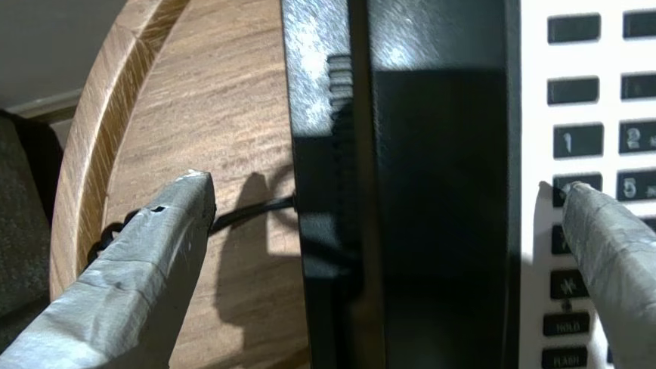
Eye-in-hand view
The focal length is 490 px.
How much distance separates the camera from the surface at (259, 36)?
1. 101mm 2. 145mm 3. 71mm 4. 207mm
4

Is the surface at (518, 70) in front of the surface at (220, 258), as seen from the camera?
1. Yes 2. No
1

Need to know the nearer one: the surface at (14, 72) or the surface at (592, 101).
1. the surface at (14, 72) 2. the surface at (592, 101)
2

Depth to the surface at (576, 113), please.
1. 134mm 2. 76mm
1

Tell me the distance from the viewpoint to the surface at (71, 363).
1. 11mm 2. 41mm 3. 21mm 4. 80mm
4

